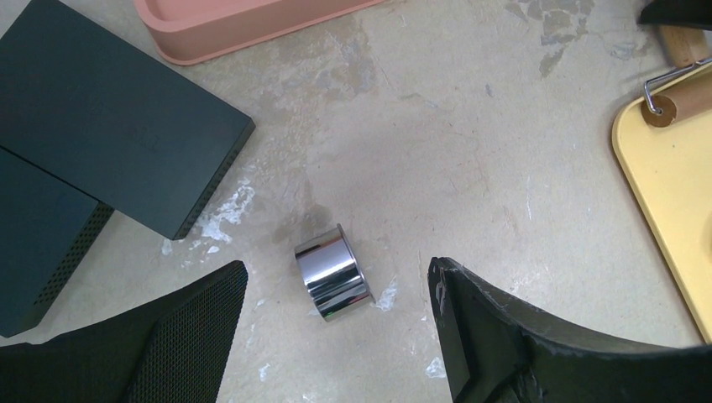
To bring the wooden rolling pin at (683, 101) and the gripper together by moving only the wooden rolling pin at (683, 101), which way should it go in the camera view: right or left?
left
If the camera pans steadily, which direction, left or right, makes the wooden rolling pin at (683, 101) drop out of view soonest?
left
